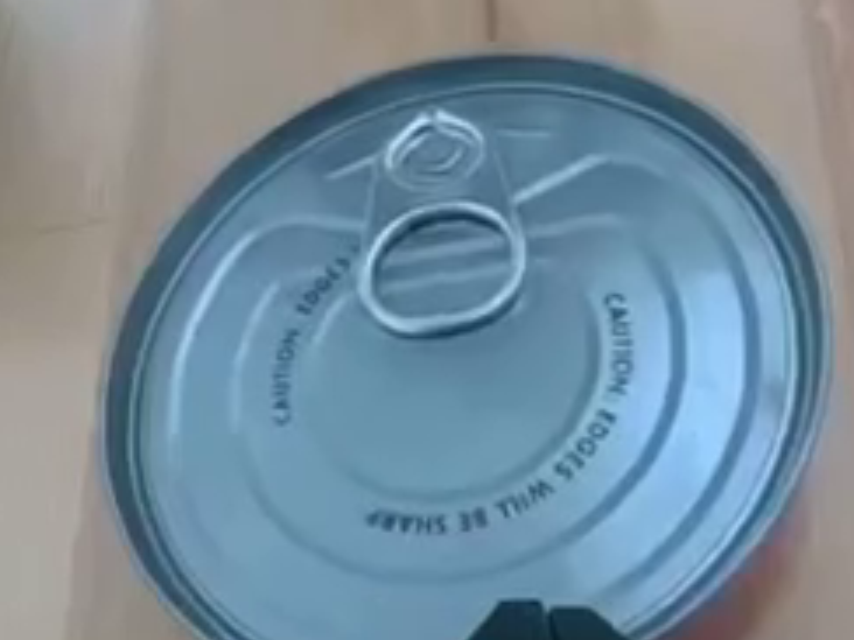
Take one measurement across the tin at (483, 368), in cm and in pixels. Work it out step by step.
Real size ≈ 8.6 cm
Opposite edges: (109, 472), (821, 275)
Size in pixels = sqrt((821 - 109)^2 + (472 - 275)^2) = 739 px
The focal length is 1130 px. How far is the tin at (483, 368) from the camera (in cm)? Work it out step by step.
Distance = focal length * real size / size in pixels = 1130 * 8.6 / 739 = 13.2 cm
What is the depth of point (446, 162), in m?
0.140
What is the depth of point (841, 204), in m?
0.163
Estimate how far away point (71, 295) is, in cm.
19.2
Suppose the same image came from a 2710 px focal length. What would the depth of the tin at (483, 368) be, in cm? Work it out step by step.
Distance = focal length * real size / size in pixels = 2710 * 8.6 / 739 = 31.5 cm
